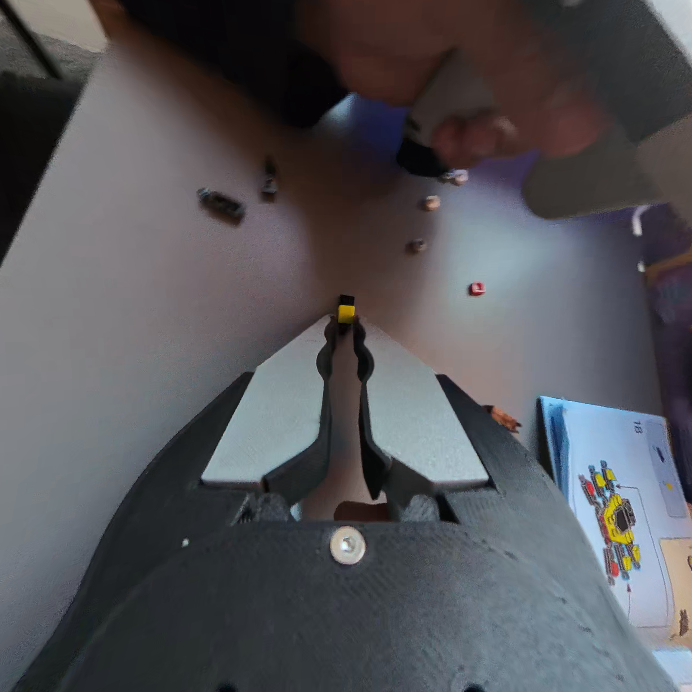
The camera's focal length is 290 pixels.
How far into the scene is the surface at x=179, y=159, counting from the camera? About 6.0 in
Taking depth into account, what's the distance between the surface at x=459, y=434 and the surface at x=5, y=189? About 15.9 in
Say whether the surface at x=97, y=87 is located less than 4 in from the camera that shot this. No
